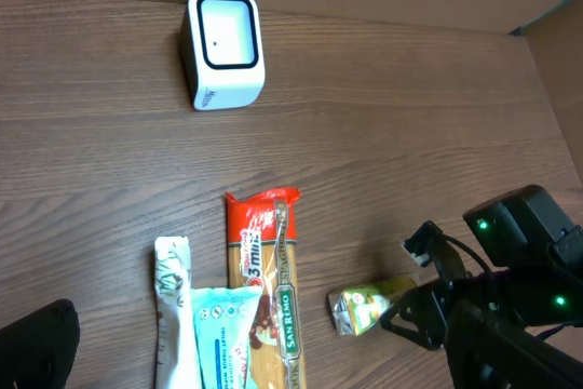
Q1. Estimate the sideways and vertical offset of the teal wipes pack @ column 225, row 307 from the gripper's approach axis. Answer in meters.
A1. Left 0.033 metres, down 0.201 metres.

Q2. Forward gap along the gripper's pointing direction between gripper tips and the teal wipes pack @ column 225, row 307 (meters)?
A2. 0.214 metres.

